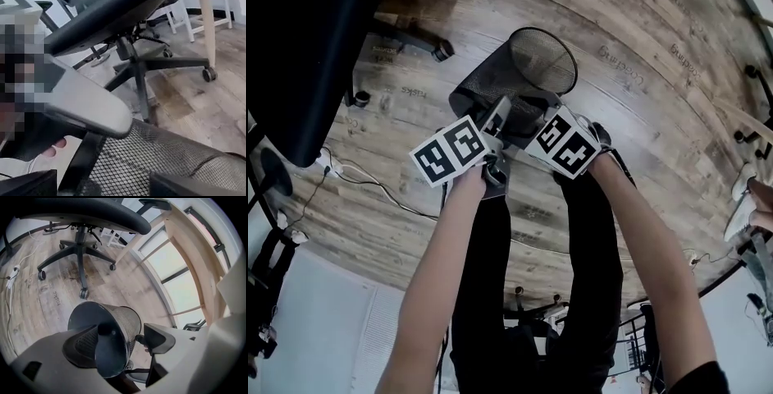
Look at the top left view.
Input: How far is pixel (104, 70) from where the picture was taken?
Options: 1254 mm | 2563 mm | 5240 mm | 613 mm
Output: 1254 mm
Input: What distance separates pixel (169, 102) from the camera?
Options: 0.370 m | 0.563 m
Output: 0.563 m
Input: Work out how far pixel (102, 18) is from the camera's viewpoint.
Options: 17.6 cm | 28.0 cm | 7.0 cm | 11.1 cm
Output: 28.0 cm
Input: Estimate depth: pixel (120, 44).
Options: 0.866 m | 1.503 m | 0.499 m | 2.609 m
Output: 0.499 m
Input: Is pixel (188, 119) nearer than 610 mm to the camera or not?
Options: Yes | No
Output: Yes
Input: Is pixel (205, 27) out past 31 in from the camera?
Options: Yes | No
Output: No
